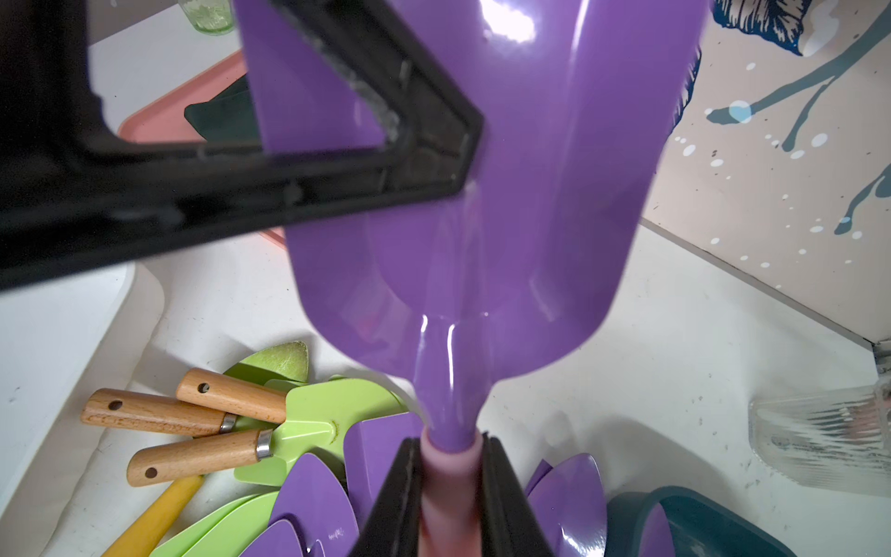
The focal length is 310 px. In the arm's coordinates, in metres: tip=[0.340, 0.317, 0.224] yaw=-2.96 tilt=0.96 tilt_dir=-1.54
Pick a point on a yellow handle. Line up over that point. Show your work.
Yellow handle: at (146, 534)
Going straight down, the gripper lands at: (447, 454)
Gap right in the picture ≈ -0.165 m
Gap up in the picture ≈ -0.046 m
Picture right, in the arm's axes = (cos(yaw), sin(yaw)) = (cos(-2.96), sin(-2.96)) = (-0.984, -0.181)
Picture up, in the arm's axes = (-sin(yaw), cos(yaw)) = (0.181, -0.984)
Move = gap right * picture right + gap up * picture up = -0.165 * (-0.984, -0.181) + (-0.046) * (0.181, -0.984) = (0.154, 0.075) m
Goal = tip + move = (0.340, 0.317) + (0.154, 0.075) = (0.494, 0.392) m
Distance to move = sqrt(0.154^2 + 0.075^2) = 0.171 m
Lined up to begin with (within 0.02 m)? 0.171 >= 0.02, so no
